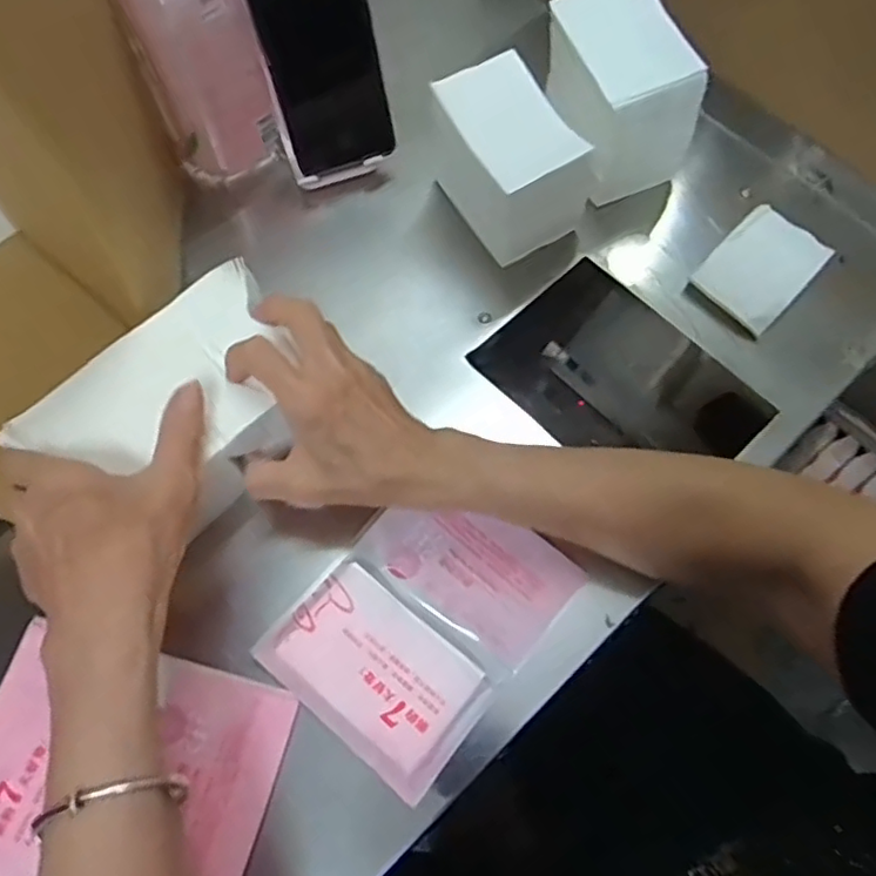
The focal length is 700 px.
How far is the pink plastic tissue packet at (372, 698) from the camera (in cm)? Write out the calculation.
Opposite edges: (298, 599), (456, 750)
Physical size ≈ 12.2 cm
Apparent size = sqrt((456 - 298)^2 + (750 - 599)^2) = 219 px
Depth = focal length * physical size / apparent size = 700 * 12.2 / 219 = 39.0 cm
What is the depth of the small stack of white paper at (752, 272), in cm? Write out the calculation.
Opposite edges: (797, 226), (723, 312)
Physical size ≈ 8.1 cm
Apparent size = sqrt((797 - 723)^2 + (312 - 226)^2) = 113 px
Depth = focal length * physical size / apparent size = 700 * 8.1 / 113 = 50.2 cm
